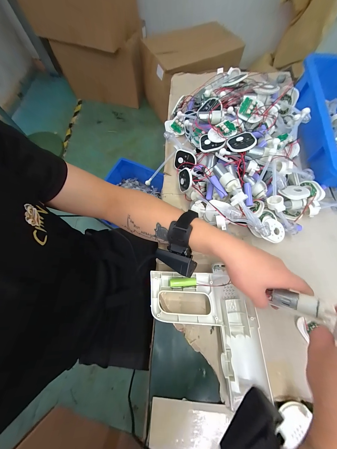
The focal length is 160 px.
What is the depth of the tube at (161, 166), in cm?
44.1
